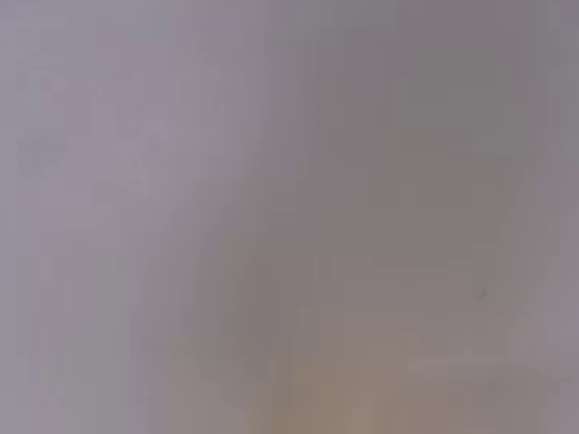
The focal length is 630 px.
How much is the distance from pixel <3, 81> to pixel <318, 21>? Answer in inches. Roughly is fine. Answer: Roughly 2 inches.
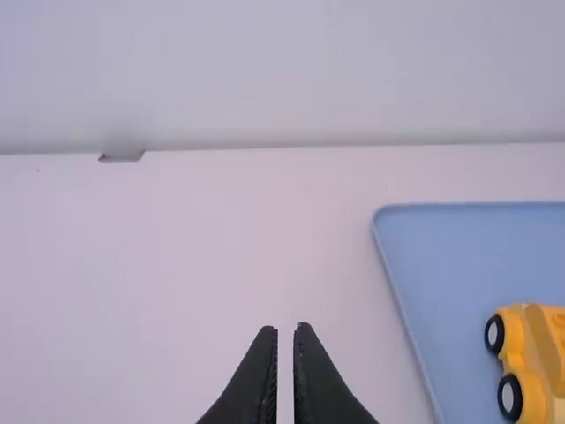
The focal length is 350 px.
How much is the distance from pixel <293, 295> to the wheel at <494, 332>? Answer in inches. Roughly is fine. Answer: Roughly 6 inches.
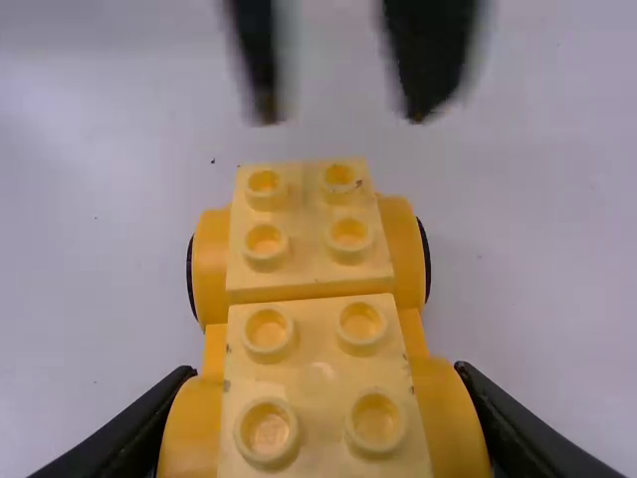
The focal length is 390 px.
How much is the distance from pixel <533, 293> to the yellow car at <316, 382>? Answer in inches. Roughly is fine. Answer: Roughly 3 inches.
